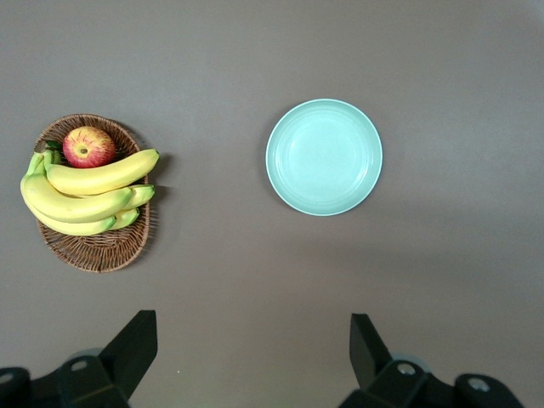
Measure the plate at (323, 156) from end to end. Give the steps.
Actual span: about 20.0 cm
Endpoints: (324, 99), (324, 216)
Apparent span = 216 - 99 = 117 px
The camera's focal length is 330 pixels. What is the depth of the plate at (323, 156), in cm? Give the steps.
Depth = focal length * actual span / apparent span = 330 * 20.0 / 117 = 56.4 cm
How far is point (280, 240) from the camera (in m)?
0.614
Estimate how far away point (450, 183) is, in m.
0.592
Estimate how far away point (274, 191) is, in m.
0.599
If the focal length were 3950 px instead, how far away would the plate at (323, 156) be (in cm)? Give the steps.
Depth = focal length * actual span / apparent span = 3950 * 20.0 / 117 = 675.2 cm
